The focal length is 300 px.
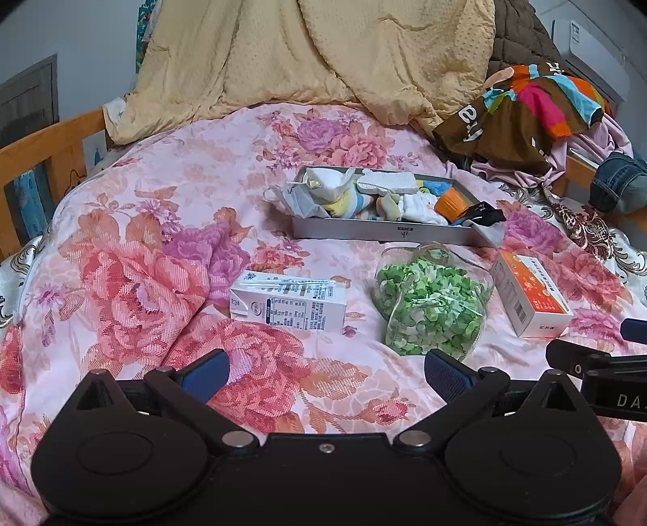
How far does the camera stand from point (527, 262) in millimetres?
371

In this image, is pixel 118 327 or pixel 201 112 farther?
pixel 201 112

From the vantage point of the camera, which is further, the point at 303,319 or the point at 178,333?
the point at 303,319

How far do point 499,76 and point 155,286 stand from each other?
952 mm

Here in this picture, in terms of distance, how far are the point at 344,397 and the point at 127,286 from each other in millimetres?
200

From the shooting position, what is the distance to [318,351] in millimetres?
250

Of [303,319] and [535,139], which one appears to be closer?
[303,319]

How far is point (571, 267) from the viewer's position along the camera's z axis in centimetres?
39.0

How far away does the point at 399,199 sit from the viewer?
0.45 m

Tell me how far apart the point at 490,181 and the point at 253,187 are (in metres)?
0.56

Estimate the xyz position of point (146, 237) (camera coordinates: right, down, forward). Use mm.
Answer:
(-188, -43, 272)

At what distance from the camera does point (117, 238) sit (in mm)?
249

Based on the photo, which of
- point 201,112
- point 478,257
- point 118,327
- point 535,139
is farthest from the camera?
point 201,112

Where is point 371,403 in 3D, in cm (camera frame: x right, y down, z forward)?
(3.4, 9.6, 21.8)

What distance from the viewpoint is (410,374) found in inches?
10.14

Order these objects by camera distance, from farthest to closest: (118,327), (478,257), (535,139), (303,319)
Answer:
(535,139), (478,257), (303,319), (118,327)

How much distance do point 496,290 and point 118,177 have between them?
1.767 ft

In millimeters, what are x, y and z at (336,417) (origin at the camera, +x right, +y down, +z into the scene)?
(7, 101, 205)

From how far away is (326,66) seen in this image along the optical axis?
2.482 feet

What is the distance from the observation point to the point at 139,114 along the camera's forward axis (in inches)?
22.62

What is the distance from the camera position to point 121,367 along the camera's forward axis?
17.8cm

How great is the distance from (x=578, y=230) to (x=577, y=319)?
202mm

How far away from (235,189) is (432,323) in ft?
1.16
